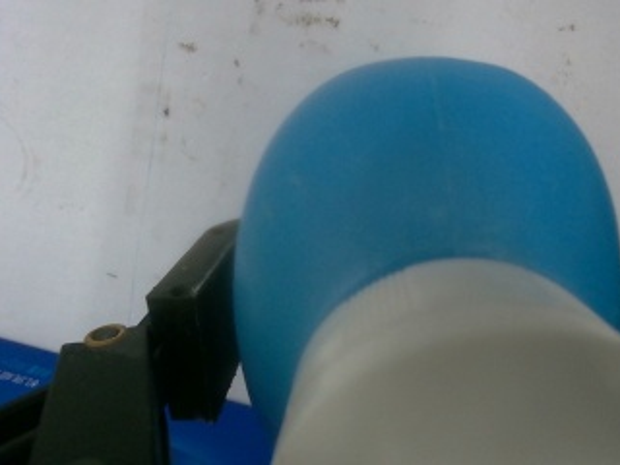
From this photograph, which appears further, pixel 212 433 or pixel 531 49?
pixel 212 433

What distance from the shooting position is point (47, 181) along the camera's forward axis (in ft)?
0.741

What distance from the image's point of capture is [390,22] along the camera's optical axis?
0.616ft

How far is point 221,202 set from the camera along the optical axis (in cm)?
21.9

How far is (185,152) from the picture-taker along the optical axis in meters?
0.214

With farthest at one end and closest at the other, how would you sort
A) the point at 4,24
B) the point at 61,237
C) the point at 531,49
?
the point at 61,237
the point at 4,24
the point at 531,49

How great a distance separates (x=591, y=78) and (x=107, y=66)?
0.748 feet

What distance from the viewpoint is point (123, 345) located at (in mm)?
85

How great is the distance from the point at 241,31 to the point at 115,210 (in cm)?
11.0

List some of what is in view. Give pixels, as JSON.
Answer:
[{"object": "bottle", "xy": [431, 194]}]

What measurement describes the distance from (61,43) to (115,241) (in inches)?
3.83

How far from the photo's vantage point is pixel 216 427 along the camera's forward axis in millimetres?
231

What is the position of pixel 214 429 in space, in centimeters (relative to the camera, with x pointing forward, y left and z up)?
(23.0, 5.1, -10.6)

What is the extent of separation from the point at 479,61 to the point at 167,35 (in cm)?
14.5

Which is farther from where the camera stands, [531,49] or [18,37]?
[18,37]

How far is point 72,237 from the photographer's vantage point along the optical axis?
233mm

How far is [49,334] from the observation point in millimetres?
252

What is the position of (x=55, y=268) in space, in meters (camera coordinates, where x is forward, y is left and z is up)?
(0.239, 0.137, -0.019)
